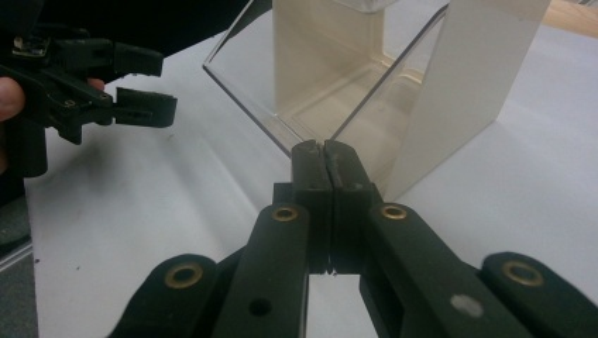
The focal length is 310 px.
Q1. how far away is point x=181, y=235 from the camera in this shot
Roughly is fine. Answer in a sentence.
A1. In this image, the depth of point x=181, y=235 is roughly 22 cm.

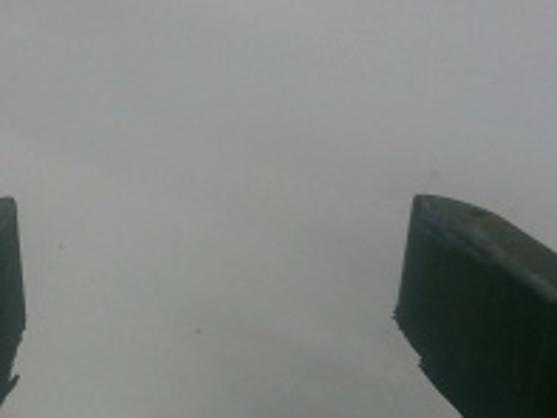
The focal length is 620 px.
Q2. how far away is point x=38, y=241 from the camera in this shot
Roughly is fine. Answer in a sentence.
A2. In this image, the depth of point x=38, y=241 is roughly 18 cm.

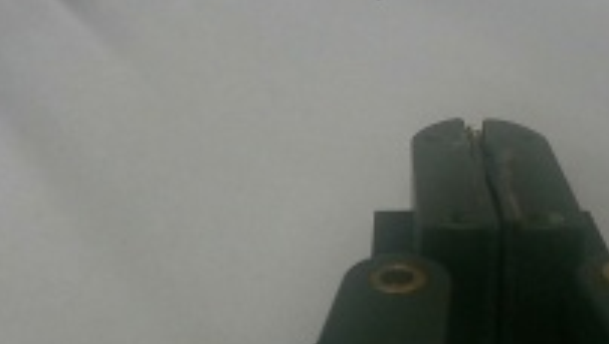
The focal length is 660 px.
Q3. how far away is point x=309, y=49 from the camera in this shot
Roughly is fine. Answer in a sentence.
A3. In this image, the depth of point x=309, y=49 is roughly 18 cm.

